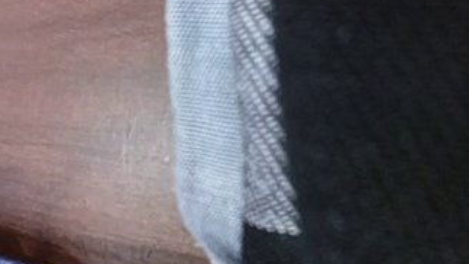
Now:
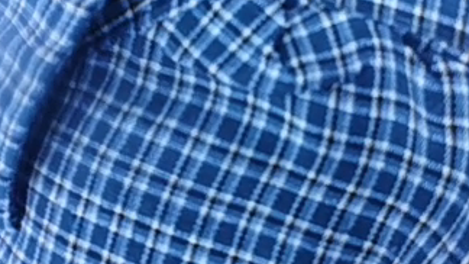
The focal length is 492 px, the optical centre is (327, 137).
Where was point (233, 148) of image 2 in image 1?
out of view
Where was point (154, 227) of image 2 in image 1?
out of view
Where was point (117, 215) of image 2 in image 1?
out of view
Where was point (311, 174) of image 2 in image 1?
out of view
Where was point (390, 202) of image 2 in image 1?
out of view
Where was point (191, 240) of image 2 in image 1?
out of view
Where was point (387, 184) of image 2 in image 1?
out of view
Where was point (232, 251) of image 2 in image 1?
out of view
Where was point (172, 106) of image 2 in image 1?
out of view
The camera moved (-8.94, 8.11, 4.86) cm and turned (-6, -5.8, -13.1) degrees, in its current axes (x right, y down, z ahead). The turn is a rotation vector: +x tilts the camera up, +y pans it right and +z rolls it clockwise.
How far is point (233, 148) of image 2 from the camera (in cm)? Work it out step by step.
Match in image 1: out of view, so can't triangulate
Depth ≈ 8.3 cm
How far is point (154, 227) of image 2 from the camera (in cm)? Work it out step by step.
Match in image 1: out of view, so can't triangulate
Depth ≈ 8.2 cm
